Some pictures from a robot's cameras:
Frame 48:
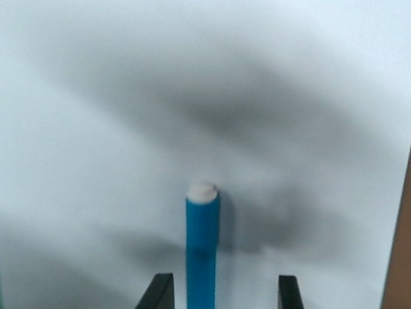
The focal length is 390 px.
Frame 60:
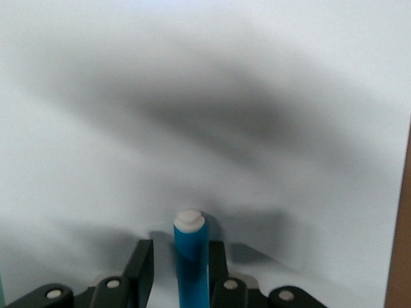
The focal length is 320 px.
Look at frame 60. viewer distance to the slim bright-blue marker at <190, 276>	16.2 cm
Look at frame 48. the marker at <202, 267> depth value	20.1 cm
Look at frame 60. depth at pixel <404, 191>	15.7 cm
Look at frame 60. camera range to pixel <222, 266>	13.5 cm
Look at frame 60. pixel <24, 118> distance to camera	16.0 cm
